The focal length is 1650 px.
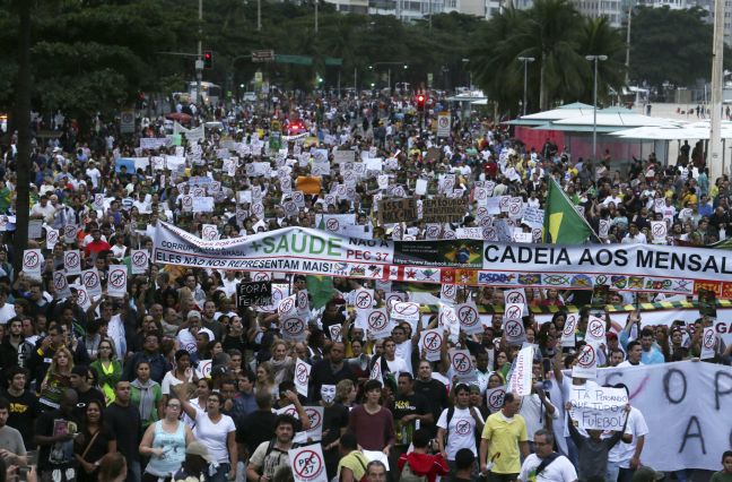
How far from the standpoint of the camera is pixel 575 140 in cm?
5116

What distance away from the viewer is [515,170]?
39188 millimetres

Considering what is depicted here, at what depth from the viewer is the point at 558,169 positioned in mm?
39531

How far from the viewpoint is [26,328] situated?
1510 centimetres

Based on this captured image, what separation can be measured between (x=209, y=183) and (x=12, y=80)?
16.7 metres

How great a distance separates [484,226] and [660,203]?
571cm

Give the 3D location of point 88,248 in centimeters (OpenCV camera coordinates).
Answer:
(-361, 10, 2148)

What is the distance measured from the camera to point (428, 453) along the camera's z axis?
12430 mm

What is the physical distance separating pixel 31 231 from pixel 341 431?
452 inches

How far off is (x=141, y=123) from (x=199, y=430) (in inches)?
1849

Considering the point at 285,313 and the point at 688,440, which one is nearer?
the point at 688,440

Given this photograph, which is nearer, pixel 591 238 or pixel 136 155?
pixel 591 238

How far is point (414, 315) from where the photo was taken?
15281mm

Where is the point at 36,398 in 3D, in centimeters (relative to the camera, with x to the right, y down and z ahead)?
(-253, 121, 1266)

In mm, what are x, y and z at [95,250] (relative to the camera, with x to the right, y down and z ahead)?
(-3500, 124, 21328)

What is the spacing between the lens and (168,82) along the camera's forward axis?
5384 cm

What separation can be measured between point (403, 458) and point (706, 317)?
4.68m

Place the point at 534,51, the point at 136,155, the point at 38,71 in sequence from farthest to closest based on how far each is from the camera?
the point at 534,51 > the point at 38,71 > the point at 136,155

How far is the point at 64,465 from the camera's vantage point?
38.9ft

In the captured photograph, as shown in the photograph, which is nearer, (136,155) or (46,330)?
(46,330)

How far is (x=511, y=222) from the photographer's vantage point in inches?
1005

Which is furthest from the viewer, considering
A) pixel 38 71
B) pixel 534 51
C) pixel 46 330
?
pixel 534 51

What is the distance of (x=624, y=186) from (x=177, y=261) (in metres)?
19.1
